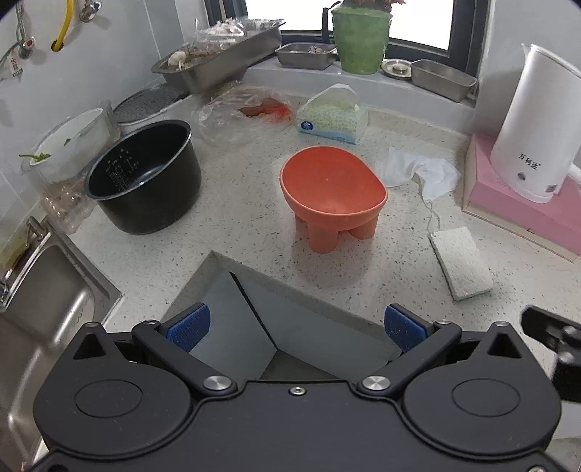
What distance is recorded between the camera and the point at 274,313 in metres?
0.610

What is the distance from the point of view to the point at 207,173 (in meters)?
0.486

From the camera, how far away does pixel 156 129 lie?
430 millimetres

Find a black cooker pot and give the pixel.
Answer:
[143, 178]

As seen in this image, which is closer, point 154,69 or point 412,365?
point 412,365

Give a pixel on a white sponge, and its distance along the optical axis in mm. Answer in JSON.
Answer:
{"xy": [460, 268], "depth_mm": 312}

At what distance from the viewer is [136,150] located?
1.457 ft

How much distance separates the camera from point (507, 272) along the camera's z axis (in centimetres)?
30.9

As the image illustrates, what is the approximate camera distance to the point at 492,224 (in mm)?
362

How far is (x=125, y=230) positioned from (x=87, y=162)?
0.213 meters

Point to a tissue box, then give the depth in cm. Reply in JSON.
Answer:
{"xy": [332, 116], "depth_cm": 47.9}

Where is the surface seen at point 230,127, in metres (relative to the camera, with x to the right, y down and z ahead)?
(-0.136, -0.227, 0.511)

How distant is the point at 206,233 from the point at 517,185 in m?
0.491

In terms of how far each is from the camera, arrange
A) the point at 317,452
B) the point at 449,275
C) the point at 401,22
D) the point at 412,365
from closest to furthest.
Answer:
the point at 317,452 → the point at 412,365 → the point at 449,275 → the point at 401,22

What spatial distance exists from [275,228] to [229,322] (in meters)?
0.274

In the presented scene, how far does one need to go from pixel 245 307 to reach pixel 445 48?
819 mm

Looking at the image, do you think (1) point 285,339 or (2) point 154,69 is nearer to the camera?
(2) point 154,69

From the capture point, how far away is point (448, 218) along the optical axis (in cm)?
37.7

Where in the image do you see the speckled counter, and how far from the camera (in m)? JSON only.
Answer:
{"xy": [236, 218], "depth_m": 0.408}

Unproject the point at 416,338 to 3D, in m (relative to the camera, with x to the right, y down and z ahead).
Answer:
(0.051, 0.042, 0.100)

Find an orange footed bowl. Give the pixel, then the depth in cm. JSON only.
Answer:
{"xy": [332, 189], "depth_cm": 37.7}

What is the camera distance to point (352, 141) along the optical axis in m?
0.498

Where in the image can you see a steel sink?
(40,301)
